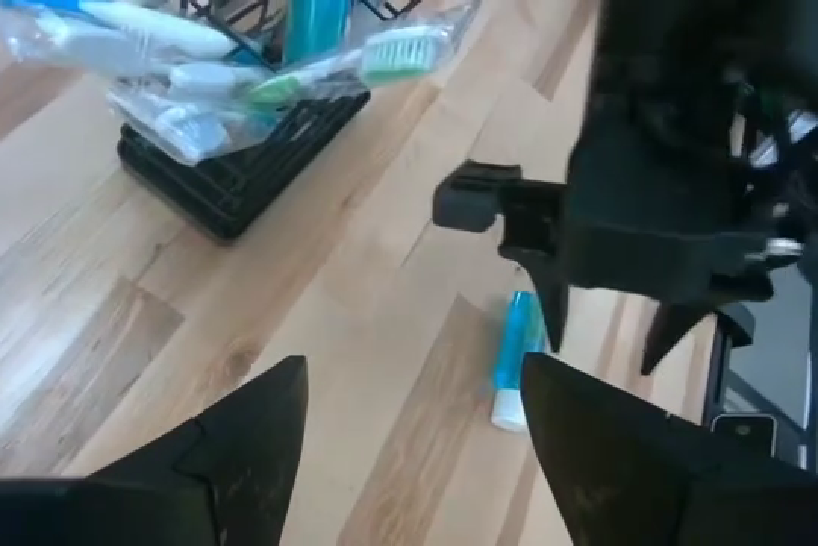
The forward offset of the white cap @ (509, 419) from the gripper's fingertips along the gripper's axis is 17 cm.
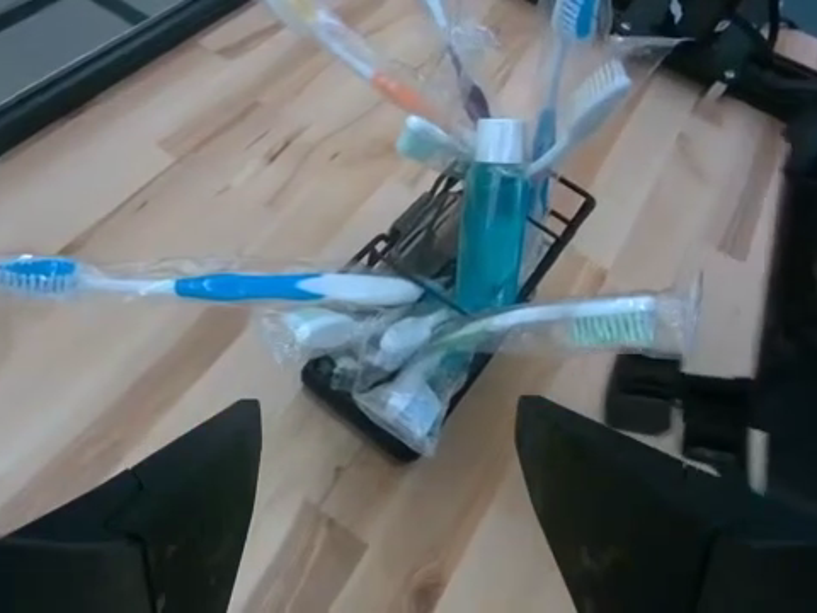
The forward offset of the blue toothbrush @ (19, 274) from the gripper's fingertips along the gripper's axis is 8 cm.
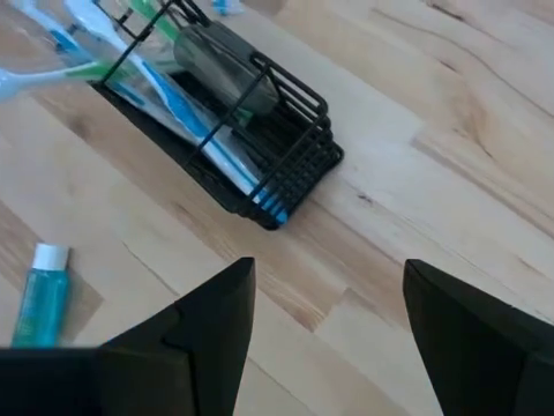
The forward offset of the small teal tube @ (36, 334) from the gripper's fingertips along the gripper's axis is 14 cm.
